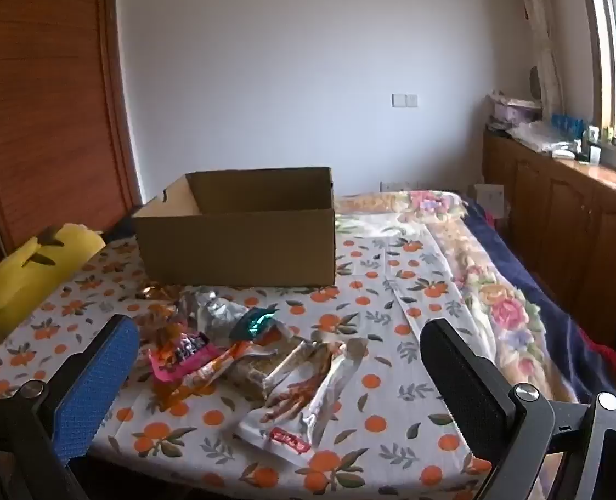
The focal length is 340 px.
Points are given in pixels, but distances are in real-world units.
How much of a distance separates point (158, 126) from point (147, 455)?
2.362 m

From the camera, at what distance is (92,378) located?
7.3 centimetres

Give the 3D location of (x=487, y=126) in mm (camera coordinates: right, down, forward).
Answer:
(1256, -815, 1978)

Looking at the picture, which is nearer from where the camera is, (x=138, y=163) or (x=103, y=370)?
(x=103, y=370)

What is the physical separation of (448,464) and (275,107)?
2.166 m

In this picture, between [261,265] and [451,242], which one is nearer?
[261,265]

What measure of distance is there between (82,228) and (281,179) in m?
0.563

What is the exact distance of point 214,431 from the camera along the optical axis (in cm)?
28.4

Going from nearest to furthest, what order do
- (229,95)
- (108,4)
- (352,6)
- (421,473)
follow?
(421,473) → (108,4) → (352,6) → (229,95)

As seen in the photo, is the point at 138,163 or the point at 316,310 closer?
the point at 316,310

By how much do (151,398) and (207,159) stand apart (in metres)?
2.159

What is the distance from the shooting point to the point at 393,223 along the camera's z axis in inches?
52.07

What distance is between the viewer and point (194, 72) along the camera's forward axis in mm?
1952

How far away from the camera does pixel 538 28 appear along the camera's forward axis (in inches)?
52.68

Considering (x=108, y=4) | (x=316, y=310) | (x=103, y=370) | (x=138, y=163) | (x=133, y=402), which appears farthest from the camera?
(x=138, y=163)

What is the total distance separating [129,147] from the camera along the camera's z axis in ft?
6.888

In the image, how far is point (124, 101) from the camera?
2038mm

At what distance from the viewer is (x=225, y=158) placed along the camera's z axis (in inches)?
88.04

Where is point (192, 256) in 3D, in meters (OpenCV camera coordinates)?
(-0.172, 0.012, 0.485)

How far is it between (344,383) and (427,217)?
1.138m

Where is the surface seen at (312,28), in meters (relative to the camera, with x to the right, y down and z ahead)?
(0.057, -1.389, 1.798)

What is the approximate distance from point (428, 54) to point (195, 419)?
2.282m

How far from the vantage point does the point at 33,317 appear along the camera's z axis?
1.345 ft
